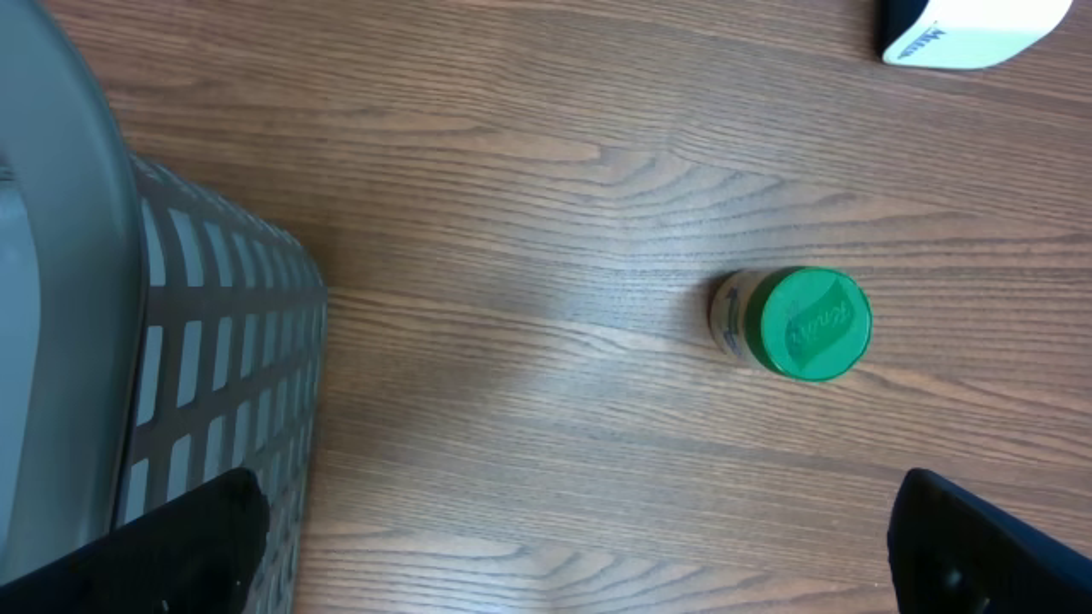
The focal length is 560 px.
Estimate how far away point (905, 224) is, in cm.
39.6
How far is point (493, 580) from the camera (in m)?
0.393
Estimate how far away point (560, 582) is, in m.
0.396
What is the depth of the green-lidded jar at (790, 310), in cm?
31.3
